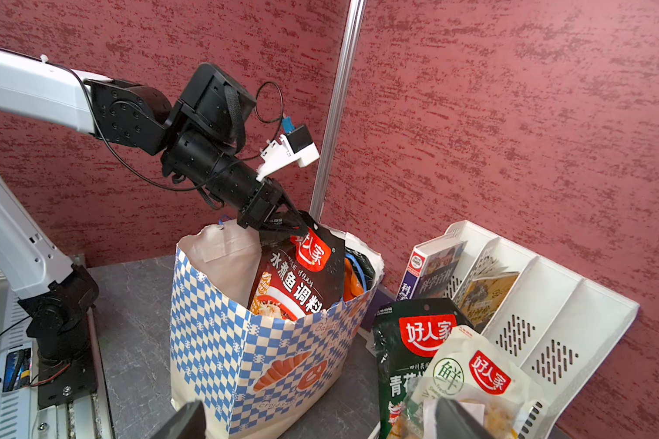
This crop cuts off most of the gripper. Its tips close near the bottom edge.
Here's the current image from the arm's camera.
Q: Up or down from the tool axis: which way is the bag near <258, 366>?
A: down
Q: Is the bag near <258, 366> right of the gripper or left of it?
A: left
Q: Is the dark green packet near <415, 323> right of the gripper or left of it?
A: right
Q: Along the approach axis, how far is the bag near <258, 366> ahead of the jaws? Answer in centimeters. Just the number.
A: 16.7
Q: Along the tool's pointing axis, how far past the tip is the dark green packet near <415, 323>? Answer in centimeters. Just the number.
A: 29.7
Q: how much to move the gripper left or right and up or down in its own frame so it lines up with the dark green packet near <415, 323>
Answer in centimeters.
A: right 15.0, down 20.7
